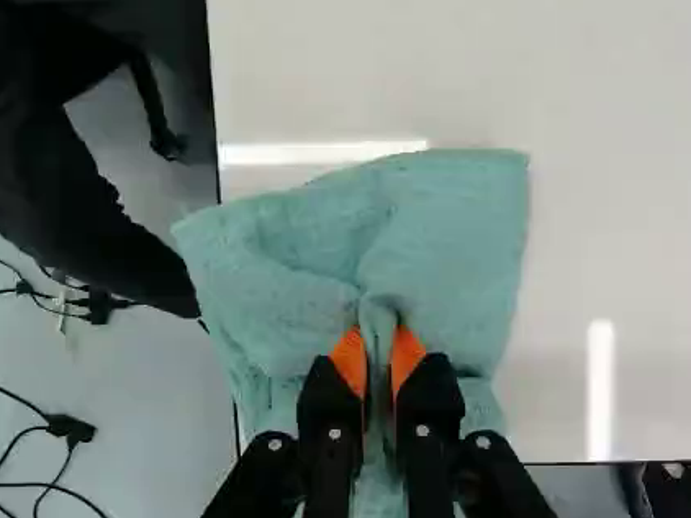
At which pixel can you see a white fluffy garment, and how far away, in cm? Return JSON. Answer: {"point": null, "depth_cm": null}
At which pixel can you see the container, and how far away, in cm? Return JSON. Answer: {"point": null, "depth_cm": null}
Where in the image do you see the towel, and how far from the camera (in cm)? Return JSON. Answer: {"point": [451, 235], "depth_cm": 17.6}
